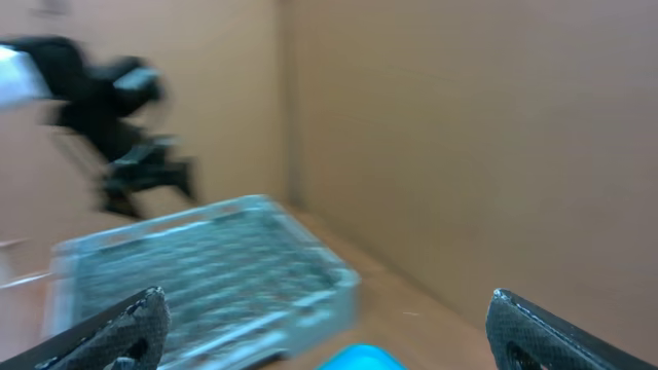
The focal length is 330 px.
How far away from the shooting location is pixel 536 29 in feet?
1.53

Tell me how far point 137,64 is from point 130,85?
0.04 metres

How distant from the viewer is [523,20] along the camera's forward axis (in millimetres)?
476

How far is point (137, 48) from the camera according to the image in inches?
30.26

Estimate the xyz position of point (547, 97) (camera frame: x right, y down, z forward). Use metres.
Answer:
(0.319, -0.124, 0.476)

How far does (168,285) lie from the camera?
2.333 feet

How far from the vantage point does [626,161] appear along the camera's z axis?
1.390ft

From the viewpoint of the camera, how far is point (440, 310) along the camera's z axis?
2.347 feet

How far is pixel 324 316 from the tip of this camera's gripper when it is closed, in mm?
569

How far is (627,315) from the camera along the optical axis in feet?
1.52

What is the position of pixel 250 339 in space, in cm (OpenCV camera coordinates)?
(-12.5, 25.8, 54.9)

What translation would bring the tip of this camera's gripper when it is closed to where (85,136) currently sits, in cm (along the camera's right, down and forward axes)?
(-28.8, -9.2, 30.2)

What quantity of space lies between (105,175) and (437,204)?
0.58m

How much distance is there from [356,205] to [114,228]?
1.990 feet

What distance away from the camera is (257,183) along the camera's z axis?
1063 millimetres

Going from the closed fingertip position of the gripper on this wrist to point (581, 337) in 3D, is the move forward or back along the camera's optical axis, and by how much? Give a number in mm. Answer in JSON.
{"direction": "back", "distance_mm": 30}

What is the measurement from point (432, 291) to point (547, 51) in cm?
52.2

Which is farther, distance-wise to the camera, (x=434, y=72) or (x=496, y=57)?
(x=434, y=72)

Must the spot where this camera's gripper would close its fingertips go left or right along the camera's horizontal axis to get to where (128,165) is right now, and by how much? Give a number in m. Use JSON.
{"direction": "left", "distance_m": 0.261}

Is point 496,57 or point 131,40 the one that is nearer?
point 496,57

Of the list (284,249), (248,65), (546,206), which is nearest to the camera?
(546,206)

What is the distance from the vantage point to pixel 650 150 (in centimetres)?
40.5

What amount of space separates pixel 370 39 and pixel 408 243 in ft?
1.51

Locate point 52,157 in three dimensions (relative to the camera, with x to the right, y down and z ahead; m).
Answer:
(-0.616, -0.058, 0.745)

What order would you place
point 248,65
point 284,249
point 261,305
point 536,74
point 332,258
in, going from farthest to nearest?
1. point 248,65
2. point 284,249
3. point 332,258
4. point 261,305
5. point 536,74

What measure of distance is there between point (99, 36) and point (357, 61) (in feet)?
1.87

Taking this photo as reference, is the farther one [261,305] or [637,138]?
[261,305]
